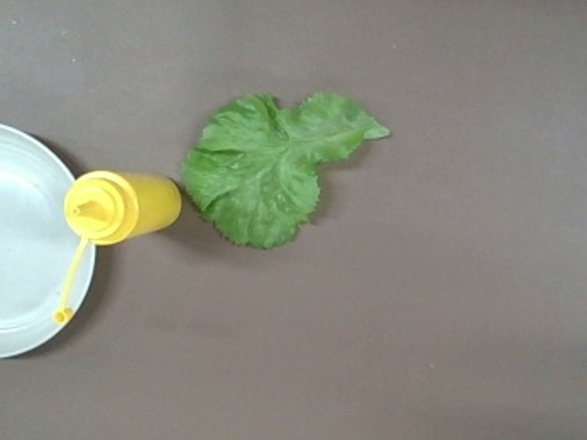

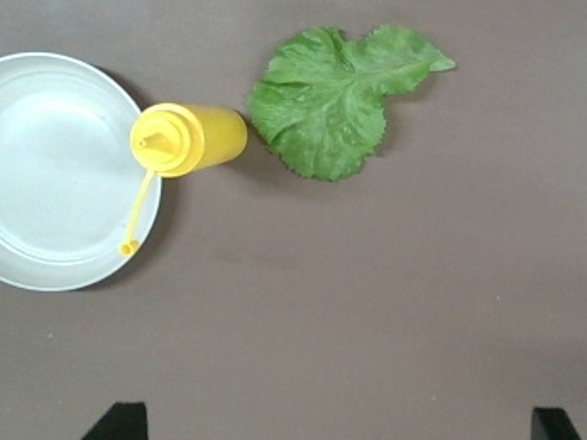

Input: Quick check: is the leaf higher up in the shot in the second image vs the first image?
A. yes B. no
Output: A. yes
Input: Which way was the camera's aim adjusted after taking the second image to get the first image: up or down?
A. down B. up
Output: B. up
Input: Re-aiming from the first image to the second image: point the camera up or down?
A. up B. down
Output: B. down
